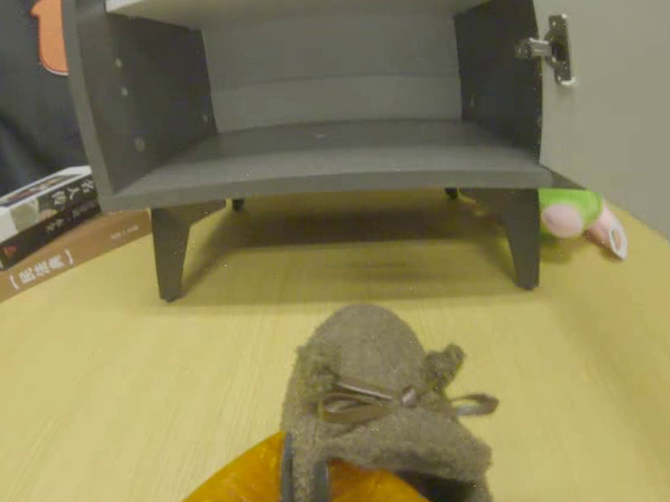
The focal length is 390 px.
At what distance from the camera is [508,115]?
13.76 inches

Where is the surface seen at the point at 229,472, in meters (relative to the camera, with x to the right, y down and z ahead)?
(-0.033, 0.082, 0.105)

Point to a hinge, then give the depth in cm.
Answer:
[554, 48], 21.0 cm

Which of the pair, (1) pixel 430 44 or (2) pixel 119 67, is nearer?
(2) pixel 119 67

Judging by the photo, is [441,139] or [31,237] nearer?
[441,139]

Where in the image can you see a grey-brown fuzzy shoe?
[382, 398]

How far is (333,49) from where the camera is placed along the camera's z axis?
0.451 metres

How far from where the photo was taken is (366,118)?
509 millimetres

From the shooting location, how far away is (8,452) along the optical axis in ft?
0.578

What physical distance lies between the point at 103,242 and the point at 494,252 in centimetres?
49.9

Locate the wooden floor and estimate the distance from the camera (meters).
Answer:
(56, 410), 0.223 meters

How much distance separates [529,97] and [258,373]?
0.346 metres

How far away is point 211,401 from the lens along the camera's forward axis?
0.243 meters

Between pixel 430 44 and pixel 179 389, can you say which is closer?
pixel 179 389

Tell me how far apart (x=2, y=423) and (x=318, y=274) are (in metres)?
0.337

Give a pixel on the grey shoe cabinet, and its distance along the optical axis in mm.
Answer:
(314, 161), 301 mm

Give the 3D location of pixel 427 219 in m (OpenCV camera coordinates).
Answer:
(0.119, -0.048, 0.497)

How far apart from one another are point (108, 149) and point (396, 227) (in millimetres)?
337

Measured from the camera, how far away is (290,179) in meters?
0.268

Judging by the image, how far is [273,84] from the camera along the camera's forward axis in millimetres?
479

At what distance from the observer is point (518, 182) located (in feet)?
0.880
